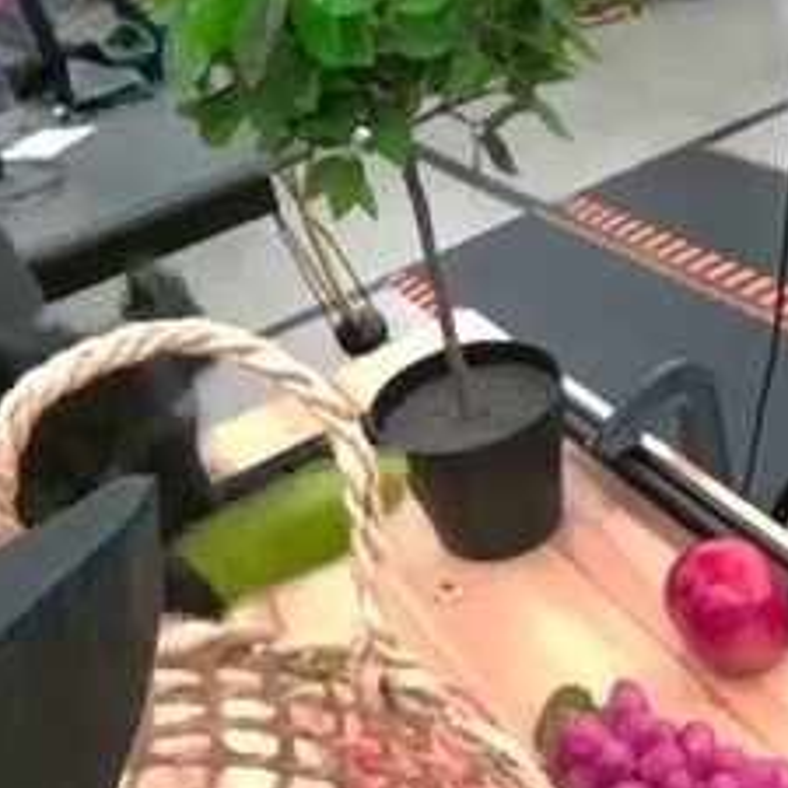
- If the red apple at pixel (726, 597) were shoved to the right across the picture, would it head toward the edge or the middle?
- The edge
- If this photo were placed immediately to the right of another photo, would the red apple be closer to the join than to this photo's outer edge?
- No
